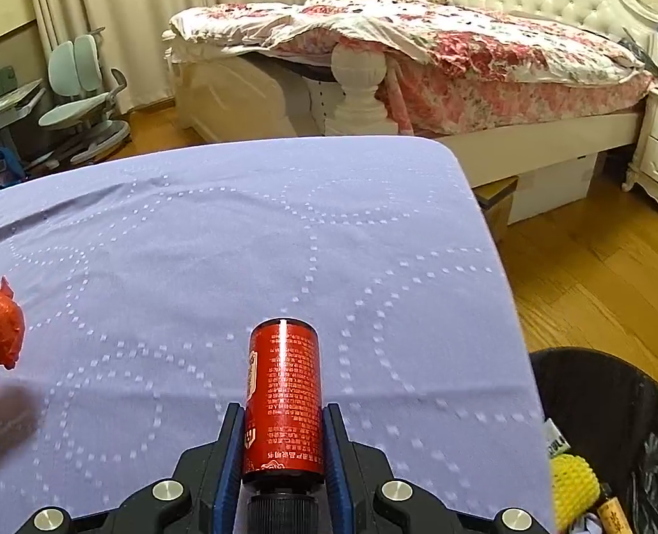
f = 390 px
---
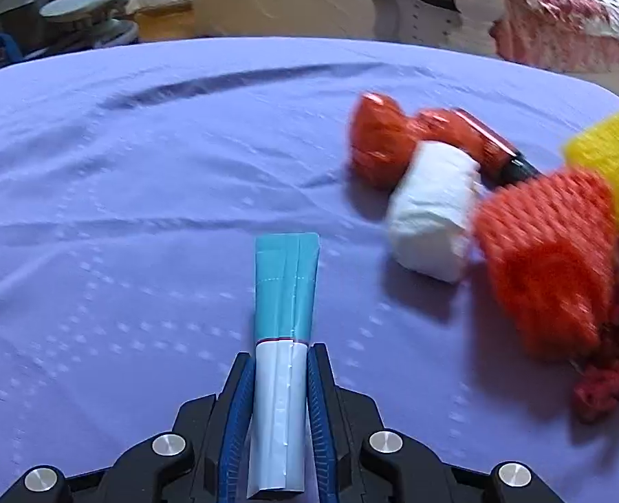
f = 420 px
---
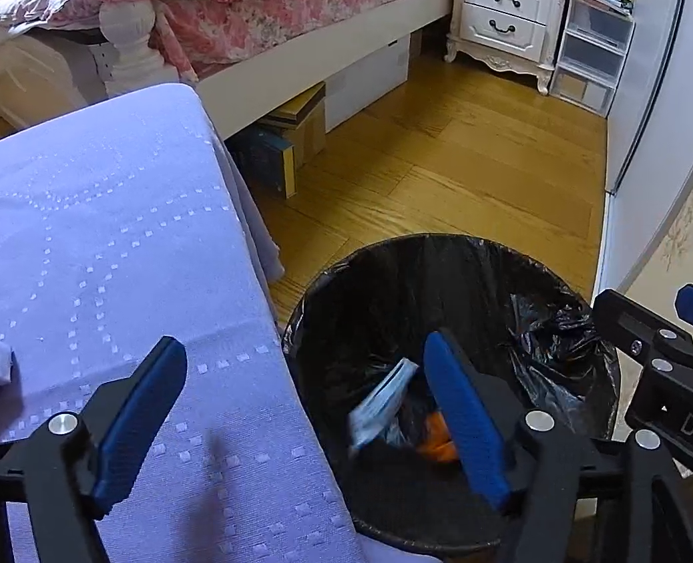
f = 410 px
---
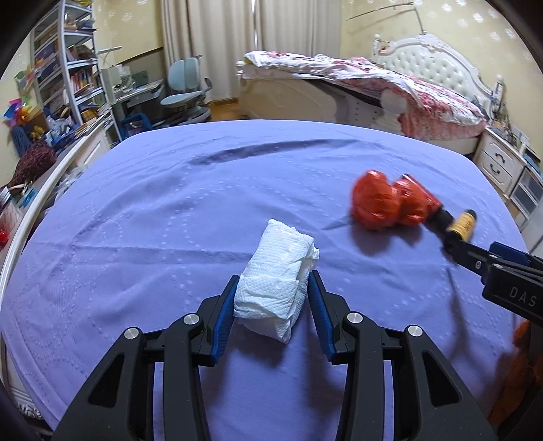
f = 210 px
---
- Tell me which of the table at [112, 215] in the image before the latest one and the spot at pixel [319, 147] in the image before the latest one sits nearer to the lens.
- The table at [112, 215] in the image before the latest one.
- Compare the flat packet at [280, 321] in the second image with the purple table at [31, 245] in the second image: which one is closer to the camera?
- The flat packet.
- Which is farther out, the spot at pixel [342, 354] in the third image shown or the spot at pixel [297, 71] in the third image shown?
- The spot at pixel [297, 71] in the third image shown.
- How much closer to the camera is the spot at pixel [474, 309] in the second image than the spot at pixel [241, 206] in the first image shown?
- 3.7in.
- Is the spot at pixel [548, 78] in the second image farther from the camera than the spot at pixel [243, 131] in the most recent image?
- Yep.
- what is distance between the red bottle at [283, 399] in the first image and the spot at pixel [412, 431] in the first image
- 2.4in.
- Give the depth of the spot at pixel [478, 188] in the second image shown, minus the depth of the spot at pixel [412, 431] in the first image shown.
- 1.7in.
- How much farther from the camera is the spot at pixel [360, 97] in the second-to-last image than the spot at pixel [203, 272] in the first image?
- 44.5in.
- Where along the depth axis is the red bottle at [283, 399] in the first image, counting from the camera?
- 4.0in.
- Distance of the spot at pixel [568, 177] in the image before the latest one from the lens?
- 48.5in.
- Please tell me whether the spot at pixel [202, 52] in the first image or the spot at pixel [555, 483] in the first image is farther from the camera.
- The spot at pixel [202, 52] in the first image.
